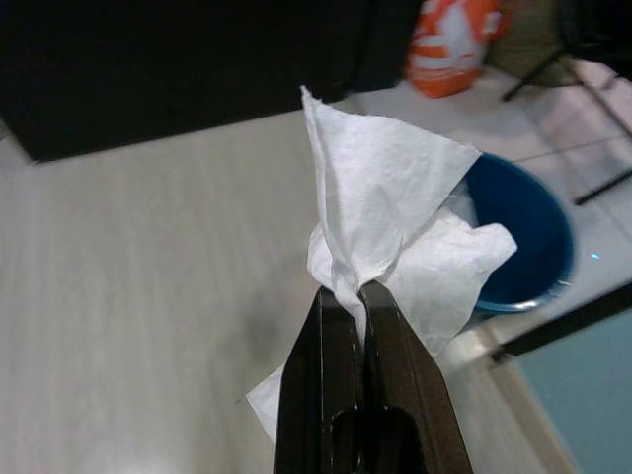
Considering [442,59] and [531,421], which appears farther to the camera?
[442,59]

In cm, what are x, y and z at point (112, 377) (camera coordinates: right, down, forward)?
(-35.8, 25.1, 71.6)

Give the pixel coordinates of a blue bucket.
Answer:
[527,237]

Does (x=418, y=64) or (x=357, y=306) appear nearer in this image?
(x=357, y=306)

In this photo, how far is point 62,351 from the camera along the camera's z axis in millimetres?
731

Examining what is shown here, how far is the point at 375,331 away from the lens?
76 mm

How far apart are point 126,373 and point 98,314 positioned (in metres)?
0.132

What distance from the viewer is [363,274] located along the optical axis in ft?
0.338

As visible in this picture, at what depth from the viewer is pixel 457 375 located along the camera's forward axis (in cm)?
78.4

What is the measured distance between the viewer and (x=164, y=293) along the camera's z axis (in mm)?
800

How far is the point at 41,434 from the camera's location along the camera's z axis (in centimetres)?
66.4

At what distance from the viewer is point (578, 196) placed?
1050 millimetres

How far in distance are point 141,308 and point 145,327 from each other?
0.129 feet

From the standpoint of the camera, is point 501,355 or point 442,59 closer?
point 501,355

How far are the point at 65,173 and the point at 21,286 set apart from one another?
272mm

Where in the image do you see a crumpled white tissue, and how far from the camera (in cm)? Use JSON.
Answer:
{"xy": [384, 208], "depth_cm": 10.7}

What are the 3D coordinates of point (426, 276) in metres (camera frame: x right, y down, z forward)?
(0.031, 0.011, 0.113)

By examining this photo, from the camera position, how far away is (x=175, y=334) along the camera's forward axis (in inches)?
30.08

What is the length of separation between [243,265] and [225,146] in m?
0.325
